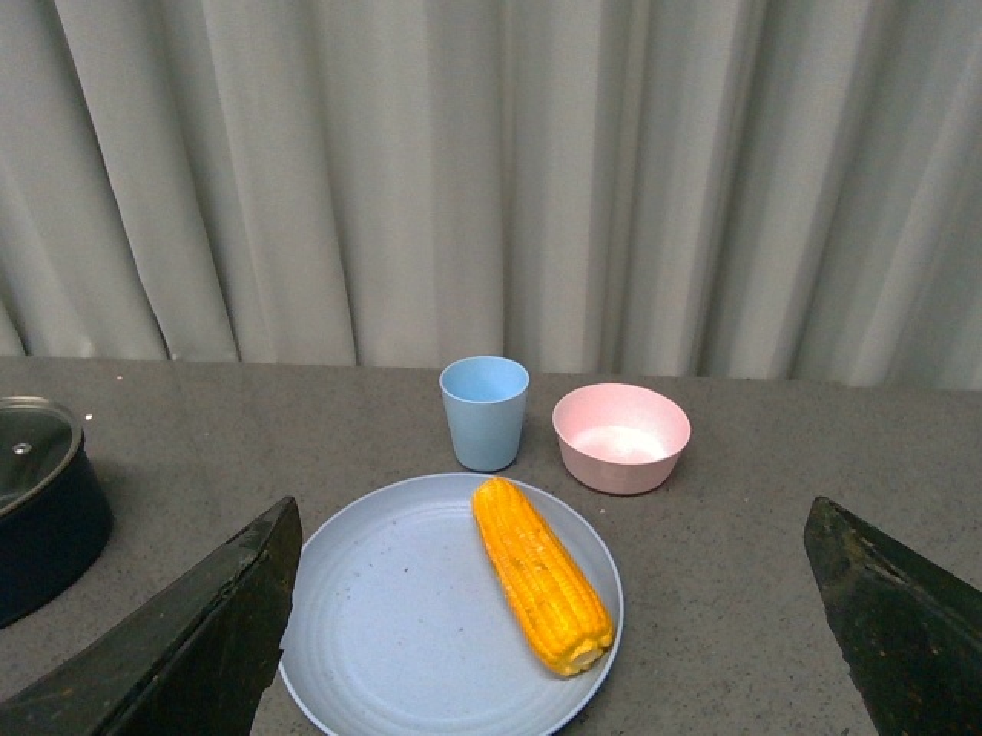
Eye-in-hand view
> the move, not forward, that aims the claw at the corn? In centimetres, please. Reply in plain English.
Lining the jaws up with the corn requires a translation of 3.4 cm to the right and 23.5 cm down.
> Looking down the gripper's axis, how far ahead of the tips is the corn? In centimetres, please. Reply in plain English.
The forward offset of the corn from the gripper's fingertips along the approach axis is 16.3 cm.
